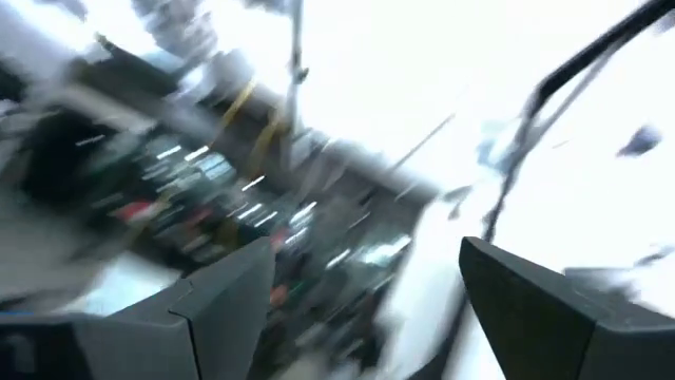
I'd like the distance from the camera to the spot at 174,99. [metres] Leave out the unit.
3.52
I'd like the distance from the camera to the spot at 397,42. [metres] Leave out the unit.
2.60
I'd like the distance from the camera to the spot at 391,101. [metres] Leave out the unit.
2.92
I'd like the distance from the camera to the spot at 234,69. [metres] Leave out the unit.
3.54
